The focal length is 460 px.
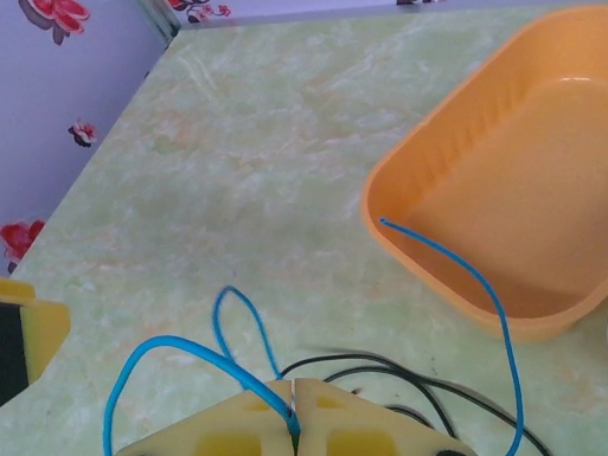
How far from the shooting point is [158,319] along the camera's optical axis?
1.396 ft

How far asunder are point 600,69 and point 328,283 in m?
0.270

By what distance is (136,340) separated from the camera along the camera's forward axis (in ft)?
1.382

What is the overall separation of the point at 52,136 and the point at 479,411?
0.626 metres

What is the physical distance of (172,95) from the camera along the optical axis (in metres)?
0.611

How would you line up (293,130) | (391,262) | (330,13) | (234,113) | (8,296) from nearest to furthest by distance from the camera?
(8,296)
(391,262)
(293,130)
(234,113)
(330,13)

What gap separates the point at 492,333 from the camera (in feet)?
1.006

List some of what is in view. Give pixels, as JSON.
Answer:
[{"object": "blue cable", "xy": [168, 342]}, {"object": "orange tray", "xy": [424, 270]}, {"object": "black cable", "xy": [405, 372]}]

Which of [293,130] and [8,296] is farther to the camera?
[293,130]

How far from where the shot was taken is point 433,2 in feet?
1.750

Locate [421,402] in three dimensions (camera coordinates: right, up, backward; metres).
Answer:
(0.077, -0.115, -0.309)

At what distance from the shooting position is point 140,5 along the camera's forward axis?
703 mm

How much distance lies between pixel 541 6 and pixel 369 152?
8.63 inches

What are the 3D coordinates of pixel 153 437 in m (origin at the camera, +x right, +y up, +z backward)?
(-0.023, -0.032, -0.069)

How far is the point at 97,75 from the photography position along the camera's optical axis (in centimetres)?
67.3

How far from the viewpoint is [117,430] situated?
381 millimetres

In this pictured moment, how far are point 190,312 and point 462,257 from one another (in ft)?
0.780
